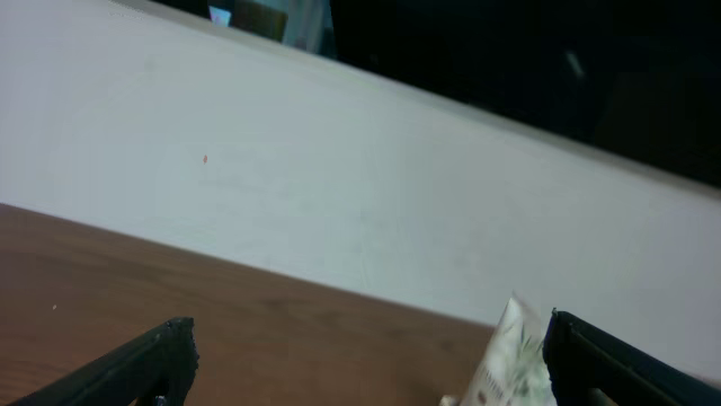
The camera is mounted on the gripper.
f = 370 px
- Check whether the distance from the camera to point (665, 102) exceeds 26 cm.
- Yes.
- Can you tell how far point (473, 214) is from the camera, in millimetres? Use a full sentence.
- From the viewpoint of this photo, point (473, 214) is 647 mm away.
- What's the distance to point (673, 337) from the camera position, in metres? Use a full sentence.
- Looking through the camera, point (673, 337) is about 0.750 m away.
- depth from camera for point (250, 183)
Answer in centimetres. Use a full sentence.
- From the lens, point (250, 183) is about 61.0 cm away.
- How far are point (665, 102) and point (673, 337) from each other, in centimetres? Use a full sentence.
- A string stretched from point (665, 102) to point (673, 337) would measure 48.6 cm.
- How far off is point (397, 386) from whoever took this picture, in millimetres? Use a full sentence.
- Point (397, 386) appears at a camera distance of 474 mm.
